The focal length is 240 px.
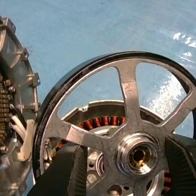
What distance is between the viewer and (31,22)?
27.7 cm

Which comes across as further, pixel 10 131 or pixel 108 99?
pixel 108 99

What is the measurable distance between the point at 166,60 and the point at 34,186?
0.073 metres

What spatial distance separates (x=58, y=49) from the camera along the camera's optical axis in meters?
0.252

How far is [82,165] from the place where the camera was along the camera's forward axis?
0.291 ft

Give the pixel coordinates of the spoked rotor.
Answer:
(122,100)

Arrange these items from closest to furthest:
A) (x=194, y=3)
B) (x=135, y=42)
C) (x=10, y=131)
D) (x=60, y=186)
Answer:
1. (x=60, y=186)
2. (x=10, y=131)
3. (x=135, y=42)
4. (x=194, y=3)

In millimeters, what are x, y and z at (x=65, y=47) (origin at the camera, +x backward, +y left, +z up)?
(-254, 34, 53)

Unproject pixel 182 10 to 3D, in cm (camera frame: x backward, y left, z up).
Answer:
(-31.0, -11.0, 11.4)

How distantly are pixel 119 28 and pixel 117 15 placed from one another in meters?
0.025

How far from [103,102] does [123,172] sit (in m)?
0.066

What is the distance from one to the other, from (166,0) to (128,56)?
10.36 inches

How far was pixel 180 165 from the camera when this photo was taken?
8.1 centimetres

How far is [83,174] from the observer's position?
0.088 metres

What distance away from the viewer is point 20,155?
10.8 cm

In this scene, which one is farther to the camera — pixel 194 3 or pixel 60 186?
pixel 194 3

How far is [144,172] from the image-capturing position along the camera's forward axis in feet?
0.330

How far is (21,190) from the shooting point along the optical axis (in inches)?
4.02
